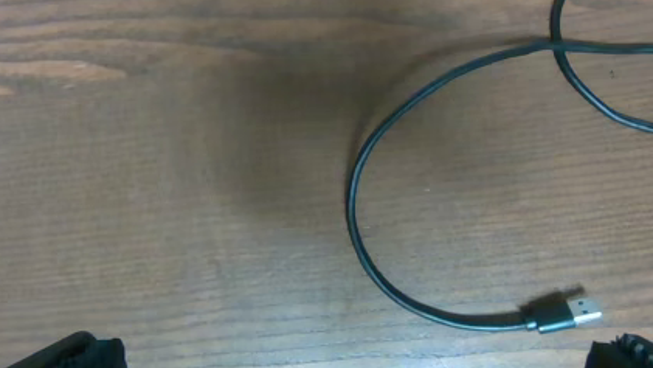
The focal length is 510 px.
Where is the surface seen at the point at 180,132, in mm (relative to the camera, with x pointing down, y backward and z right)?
(-27, -268, -75)

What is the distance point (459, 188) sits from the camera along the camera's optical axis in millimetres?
255

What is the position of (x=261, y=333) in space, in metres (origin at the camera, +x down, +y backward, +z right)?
(0.074, -0.253, -0.032)

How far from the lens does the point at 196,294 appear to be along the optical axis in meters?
0.26

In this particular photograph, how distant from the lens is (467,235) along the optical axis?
0.25 metres

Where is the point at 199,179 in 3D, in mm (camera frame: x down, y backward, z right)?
(-2, -265, -65)

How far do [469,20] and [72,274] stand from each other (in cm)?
24.5

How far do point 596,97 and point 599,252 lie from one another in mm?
81

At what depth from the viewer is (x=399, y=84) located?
26.4 centimetres

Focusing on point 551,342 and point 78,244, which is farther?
point 78,244

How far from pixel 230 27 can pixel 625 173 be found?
8.73 inches

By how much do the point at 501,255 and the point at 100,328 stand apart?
0.673 feet

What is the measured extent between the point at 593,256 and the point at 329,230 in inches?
5.30

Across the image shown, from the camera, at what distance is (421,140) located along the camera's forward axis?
0.851ft

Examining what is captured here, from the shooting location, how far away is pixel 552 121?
25.6 centimetres

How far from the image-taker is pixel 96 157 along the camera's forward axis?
0.27 meters

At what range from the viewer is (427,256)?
252mm

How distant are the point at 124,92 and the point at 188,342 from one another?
0.439ft

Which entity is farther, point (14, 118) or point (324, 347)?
point (14, 118)

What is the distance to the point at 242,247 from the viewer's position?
25.9cm
